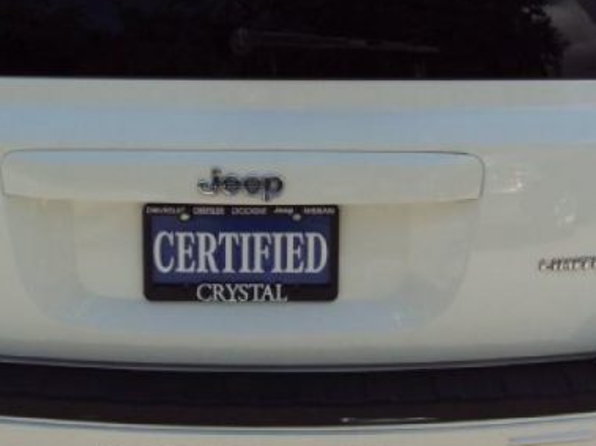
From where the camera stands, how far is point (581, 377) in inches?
107

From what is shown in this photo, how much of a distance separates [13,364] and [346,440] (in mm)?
730

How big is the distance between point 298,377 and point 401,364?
0.74ft

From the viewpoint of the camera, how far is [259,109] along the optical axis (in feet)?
8.51

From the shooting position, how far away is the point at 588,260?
8.88 ft

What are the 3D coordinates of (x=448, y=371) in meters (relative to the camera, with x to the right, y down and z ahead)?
(0.32, 0.32, 2.69)

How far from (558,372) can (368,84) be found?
746 millimetres

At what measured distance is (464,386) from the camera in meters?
2.64

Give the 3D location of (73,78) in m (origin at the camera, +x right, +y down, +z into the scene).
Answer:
(-0.48, -0.31, 2.60)

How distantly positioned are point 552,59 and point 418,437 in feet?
2.78

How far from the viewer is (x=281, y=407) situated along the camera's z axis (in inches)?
101

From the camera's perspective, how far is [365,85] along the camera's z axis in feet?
8.57

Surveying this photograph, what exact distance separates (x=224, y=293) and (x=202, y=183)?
249 millimetres

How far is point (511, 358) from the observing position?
2.73 meters

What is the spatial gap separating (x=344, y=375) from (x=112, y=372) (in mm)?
494

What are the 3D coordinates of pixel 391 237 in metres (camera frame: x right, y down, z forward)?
(0.20, 0.03, 2.64)

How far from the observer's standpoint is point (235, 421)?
8.39ft

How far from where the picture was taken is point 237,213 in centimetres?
260
